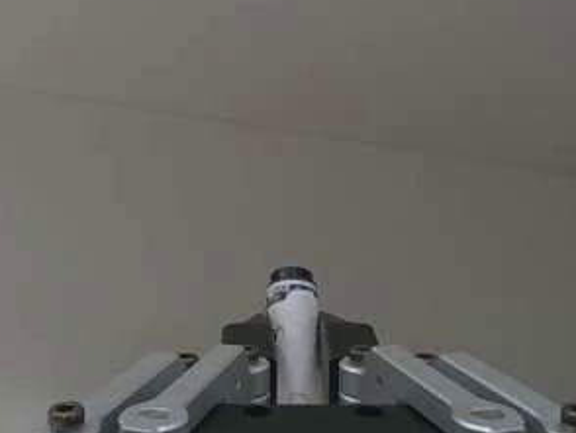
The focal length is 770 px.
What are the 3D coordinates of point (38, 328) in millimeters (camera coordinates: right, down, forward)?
(-153, 68, 469)

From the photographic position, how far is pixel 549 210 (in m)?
0.427

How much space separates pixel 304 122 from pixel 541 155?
127 mm

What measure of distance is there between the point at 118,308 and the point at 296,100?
170 mm

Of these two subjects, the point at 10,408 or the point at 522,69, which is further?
the point at 10,408

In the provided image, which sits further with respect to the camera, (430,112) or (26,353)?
(26,353)

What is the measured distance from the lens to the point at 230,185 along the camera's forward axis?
0.463 metres

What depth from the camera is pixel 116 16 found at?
1.076 feet

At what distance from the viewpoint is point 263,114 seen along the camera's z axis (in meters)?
0.434

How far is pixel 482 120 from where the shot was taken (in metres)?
0.367

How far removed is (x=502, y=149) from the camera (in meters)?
0.404

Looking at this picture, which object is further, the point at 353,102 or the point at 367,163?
the point at 367,163

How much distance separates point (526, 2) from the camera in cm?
24.2

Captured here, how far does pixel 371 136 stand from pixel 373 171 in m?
0.027

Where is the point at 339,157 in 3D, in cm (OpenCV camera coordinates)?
(3.0, -3.5, 45.3)

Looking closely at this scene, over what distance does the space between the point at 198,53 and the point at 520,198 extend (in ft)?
0.648

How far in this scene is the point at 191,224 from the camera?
1.518 ft
